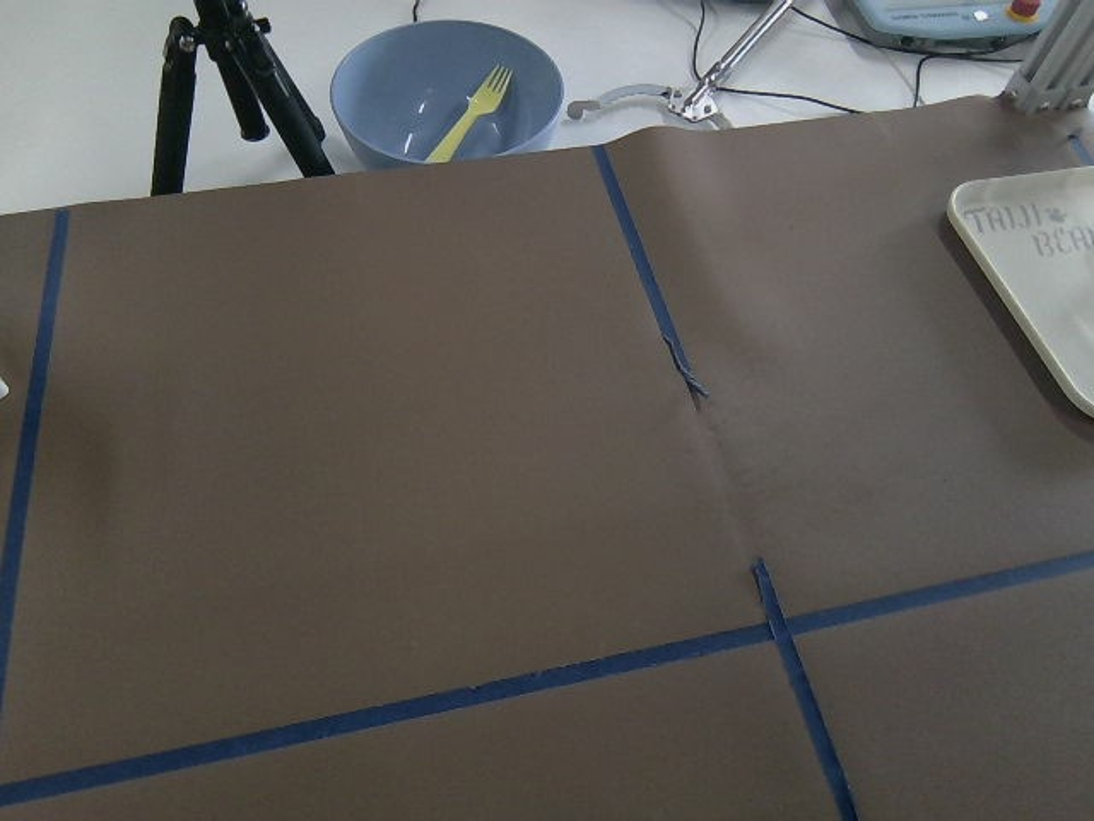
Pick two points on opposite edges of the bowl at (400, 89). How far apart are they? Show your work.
True span: about 19.3 cm
Opposite edges: (332, 102), (560, 78)
Apparent span = sqrt((560 - 332)^2 + (102 - 78)^2) = 229 px
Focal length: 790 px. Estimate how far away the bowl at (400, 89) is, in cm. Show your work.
Depth = focal length * true span / apparent span = 790 * 19.3 / 229 = 66.6 cm
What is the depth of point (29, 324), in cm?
51.1
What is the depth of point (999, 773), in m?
0.393
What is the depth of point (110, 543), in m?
0.437
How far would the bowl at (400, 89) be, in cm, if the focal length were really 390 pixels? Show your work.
Depth = focal length * true span / apparent span = 390 * 19.3 / 229 = 32.9 cm
